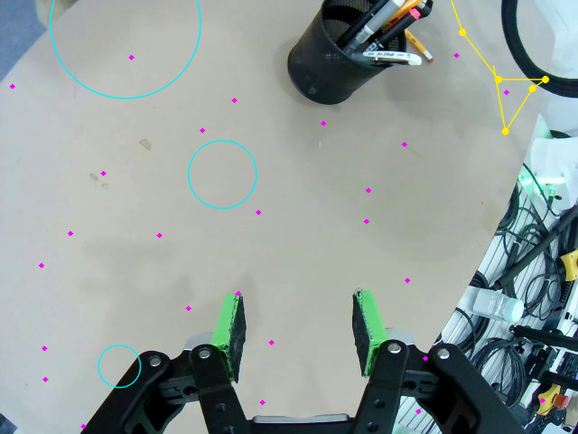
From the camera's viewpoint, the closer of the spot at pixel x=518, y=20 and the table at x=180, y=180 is the table at x=180, y=180.
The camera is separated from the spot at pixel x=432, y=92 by 37 cm.
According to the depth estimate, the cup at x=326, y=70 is 26 cm from the camera.
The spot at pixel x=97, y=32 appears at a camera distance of 26 cm.
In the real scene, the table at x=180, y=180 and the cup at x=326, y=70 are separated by 16 cm, point to point.
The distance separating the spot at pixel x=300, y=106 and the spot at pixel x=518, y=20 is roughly 55 cm.
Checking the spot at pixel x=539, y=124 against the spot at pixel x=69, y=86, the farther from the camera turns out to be the spot at pixel x=539, y=124.
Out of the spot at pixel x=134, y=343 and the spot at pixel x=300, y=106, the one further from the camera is the spot at pixel x=300, y=106.
